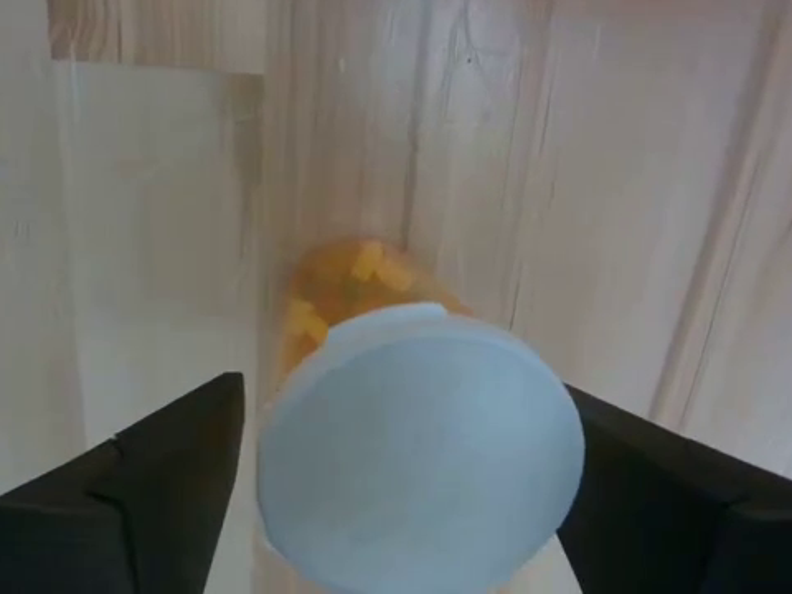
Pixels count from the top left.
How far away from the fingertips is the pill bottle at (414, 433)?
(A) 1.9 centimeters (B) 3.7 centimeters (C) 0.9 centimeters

B

